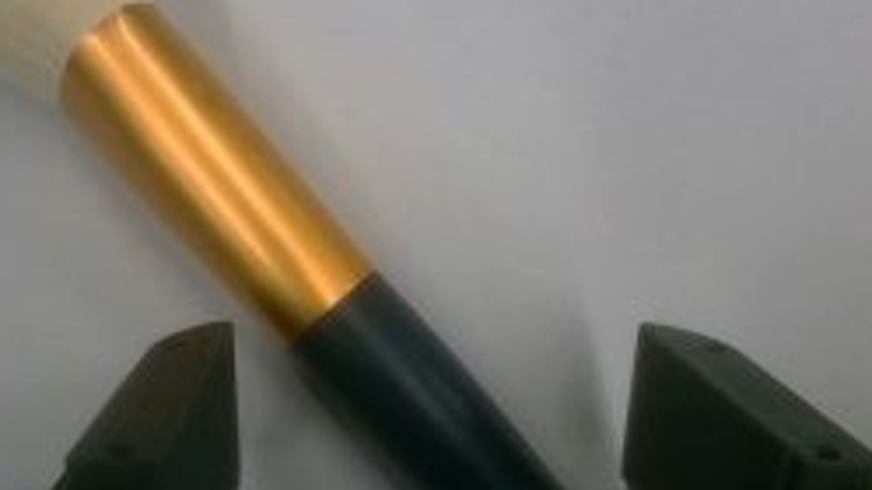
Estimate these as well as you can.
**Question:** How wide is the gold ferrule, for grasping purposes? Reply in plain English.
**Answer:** Roughly 0.6 inches.

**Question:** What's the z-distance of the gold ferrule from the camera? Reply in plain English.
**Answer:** It's about 3.8 inches away.

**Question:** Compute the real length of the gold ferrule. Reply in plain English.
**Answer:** Somewhere around 1.8 inches.

